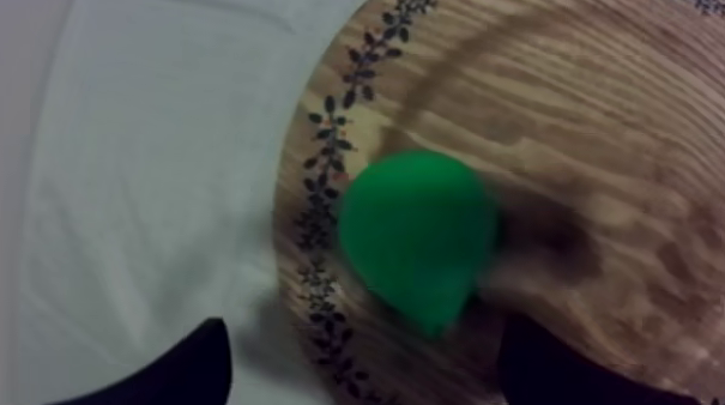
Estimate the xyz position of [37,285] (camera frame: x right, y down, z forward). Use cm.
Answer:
(-29.3, 7.4, 33.9)

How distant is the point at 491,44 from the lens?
0.220 meters

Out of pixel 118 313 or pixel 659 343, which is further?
pixel 118 313

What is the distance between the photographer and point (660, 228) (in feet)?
0.661

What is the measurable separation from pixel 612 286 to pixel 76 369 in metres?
0.426

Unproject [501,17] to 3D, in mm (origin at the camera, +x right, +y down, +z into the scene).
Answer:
(71, -95, 216)

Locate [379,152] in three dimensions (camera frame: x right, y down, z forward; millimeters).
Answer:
(9, -26, 243)

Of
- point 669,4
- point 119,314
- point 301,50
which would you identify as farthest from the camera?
point 119,314

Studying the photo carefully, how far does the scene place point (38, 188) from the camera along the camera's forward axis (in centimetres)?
31.6

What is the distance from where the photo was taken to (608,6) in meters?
0.198

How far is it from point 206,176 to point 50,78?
176mm

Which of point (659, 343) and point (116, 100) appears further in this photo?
point (116, 100)

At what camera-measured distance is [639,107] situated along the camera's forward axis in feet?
0.660

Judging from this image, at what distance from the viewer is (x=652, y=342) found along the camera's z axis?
8.13 inches

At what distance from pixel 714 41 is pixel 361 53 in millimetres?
196

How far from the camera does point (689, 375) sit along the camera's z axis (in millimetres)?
203

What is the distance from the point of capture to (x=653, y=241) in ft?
0.666

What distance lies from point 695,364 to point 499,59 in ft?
0.669

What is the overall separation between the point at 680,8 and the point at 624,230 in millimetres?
123

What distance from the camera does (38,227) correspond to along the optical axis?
1.067ft

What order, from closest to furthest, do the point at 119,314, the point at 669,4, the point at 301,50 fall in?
the point at 669,4 < the point at 301,50 < the point at 119,314

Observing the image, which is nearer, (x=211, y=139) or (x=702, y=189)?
(x=702, y=189)

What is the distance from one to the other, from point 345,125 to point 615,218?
0.150m
